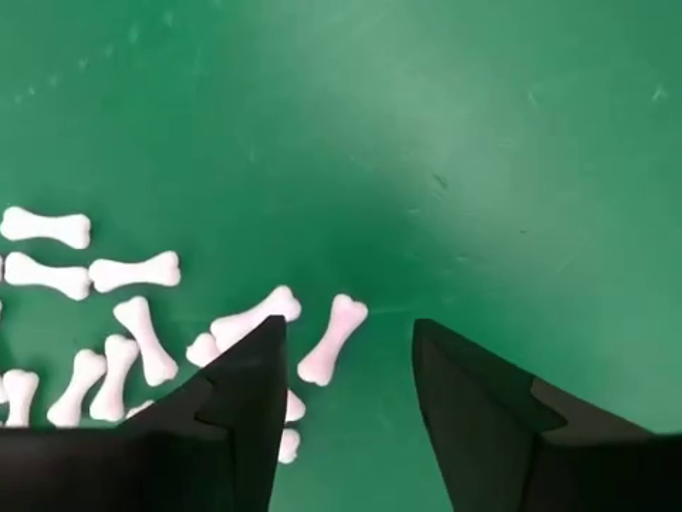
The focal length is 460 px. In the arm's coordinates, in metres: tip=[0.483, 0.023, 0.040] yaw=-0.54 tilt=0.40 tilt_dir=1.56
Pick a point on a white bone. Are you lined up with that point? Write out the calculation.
White bone: pixel (333, 339)
Going straight down, the gripper lands at: (359, 327)
Offset right in the picture: about -0.007 m
Offset up in the picture: about -0.003 m
Picture right, in the arm's axes = (cos(yaw), sin(yaw)) = (cos(-0.54), sin(-0.54)) = (0.858, -0.514)
Picture up, in the arm's axes = (-sin(yaw), cos(yaw)) = (0.514, 0.858)
Move = offset right * picture right + offset up * picture up = -0.007 * (0.858, -0.514) + (-0.003) * (0.514, 0.858) = (-0.008, 0.001) m
Goal = tip + move = (0.483, 0.023) + (-0.008, 0.001) = (0.475, 0.024) m
Distance to move = sqrt((-0.008)^2 + 0.001^2) = 0.008 m
Lined up (within 0.02 m)? 0.008 < 0.02, so yes
